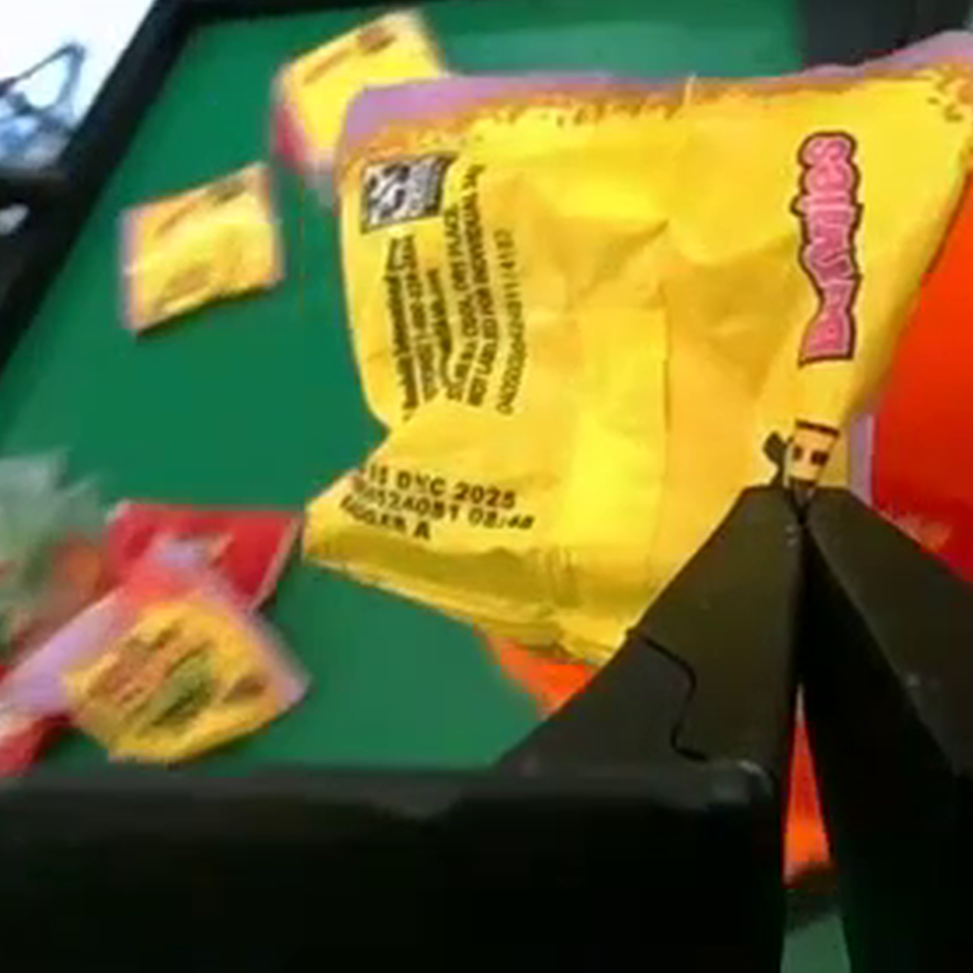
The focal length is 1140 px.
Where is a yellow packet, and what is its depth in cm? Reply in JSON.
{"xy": [201, 243], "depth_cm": 51.8}
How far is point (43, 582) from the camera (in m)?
0.418
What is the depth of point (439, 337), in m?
0.137
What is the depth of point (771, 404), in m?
0.118
